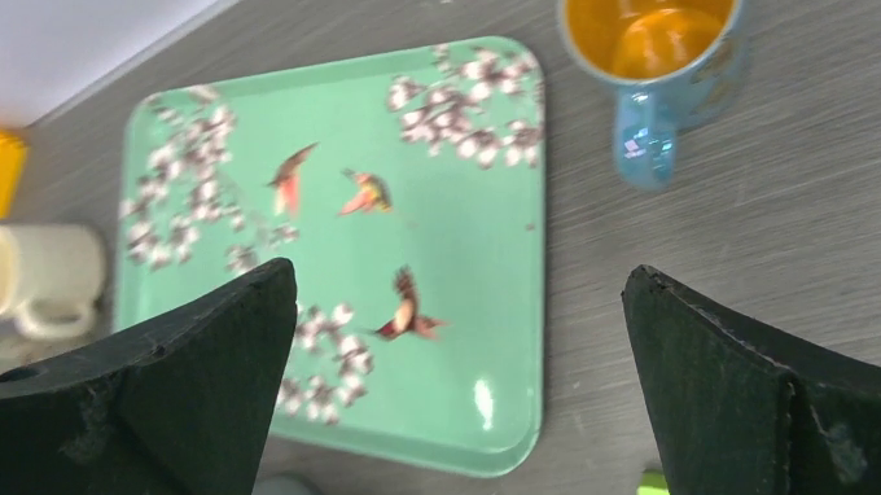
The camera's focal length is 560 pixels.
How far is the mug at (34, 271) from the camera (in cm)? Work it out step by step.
Real span ≈ 11.5 cm
Edges: (34, 224), (34, 338)
Span in the image = 338 - 224 = 114 px
Distance from the camera = focal length · real span / span in the image = 560 · 11.5 / 114 = 56.5 cm
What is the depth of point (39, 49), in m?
0.582
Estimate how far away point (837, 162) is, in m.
0.319
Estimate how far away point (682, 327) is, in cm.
10.9
